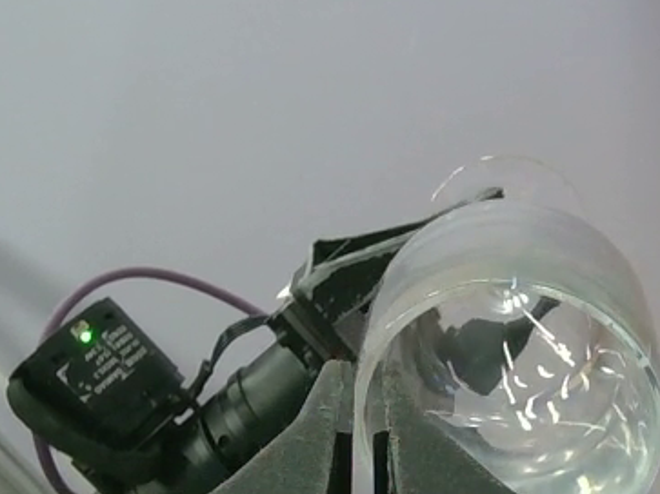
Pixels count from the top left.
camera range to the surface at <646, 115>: 26 in
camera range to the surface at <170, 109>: 28 in
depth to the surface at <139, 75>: 28 in
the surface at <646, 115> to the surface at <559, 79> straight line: 3 in
